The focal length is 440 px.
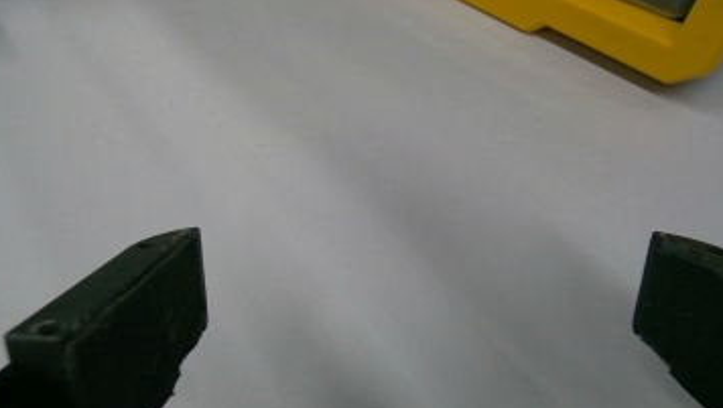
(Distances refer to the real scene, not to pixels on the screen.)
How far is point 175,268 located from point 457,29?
7.49 inches

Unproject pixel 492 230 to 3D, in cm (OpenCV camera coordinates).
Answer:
(4.5, 0.9, 15.1)

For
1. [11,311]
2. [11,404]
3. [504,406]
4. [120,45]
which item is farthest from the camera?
[120,45]

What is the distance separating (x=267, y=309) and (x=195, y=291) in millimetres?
58

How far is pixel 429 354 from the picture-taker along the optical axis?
12.8 centimetres

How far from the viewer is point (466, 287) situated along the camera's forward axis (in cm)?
14.0

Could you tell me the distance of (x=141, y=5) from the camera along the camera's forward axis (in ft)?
0.858

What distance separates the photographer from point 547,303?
0.134m

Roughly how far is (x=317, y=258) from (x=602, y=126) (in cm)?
12.5

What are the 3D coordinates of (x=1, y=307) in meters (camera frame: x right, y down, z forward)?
(-0.121, 0.035, 0.151)

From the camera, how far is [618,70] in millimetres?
193

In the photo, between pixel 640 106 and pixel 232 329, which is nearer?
pixel 232 329

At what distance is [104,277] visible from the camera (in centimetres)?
6.9

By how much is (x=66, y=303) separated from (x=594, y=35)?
0.207 meters

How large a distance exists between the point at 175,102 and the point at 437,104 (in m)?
0.119

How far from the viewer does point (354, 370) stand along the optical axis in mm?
127

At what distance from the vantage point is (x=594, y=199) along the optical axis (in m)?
0.155

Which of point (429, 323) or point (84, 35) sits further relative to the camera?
point (84, 35)

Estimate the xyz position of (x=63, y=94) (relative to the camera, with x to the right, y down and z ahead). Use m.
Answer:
(-0.144, -0.053, 0.218)

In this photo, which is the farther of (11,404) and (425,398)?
(425,398)

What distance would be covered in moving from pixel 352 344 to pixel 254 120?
10.8cm

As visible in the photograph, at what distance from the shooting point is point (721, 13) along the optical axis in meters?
0.147

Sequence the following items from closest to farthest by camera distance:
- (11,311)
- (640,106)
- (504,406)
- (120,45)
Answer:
(504,406)
(11,311)
(640,106)
(120,45)
